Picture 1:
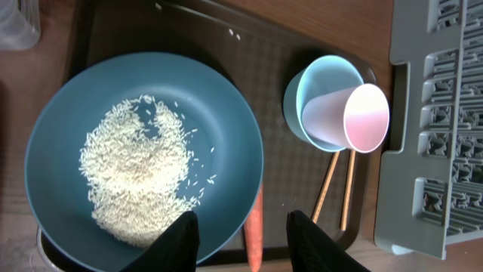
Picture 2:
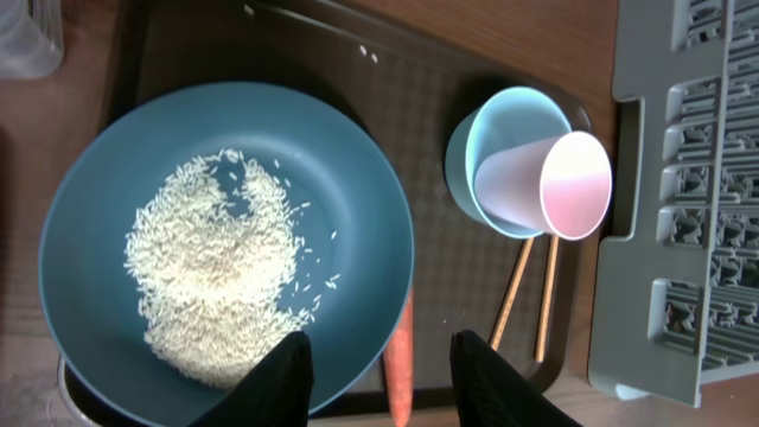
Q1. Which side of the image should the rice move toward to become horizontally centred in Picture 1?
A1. right

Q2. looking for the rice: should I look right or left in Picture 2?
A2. left

